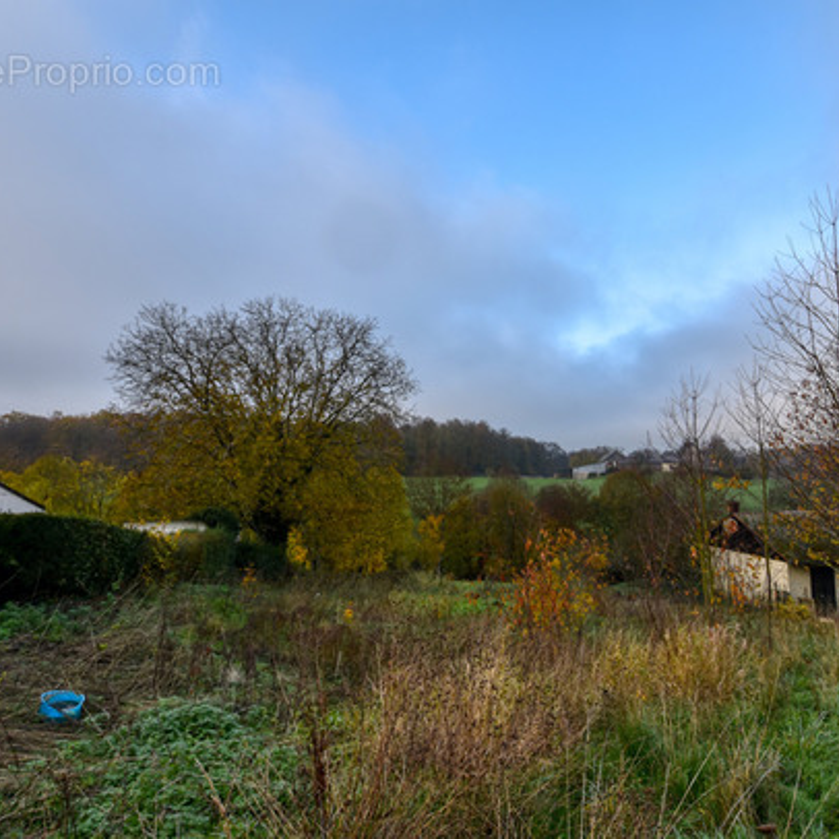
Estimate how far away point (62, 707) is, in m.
3.77
